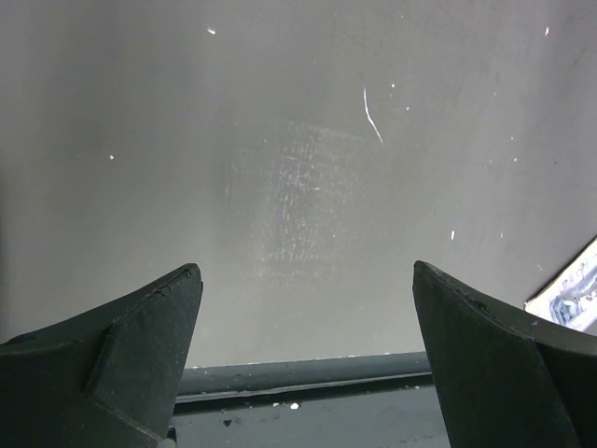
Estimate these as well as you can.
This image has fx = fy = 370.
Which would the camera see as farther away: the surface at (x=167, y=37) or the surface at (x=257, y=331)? the surface at (x=257, y=331)
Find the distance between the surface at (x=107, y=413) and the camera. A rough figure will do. 8 cm
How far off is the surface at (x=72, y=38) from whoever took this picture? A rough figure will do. 19 cm
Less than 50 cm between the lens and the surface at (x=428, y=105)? yes
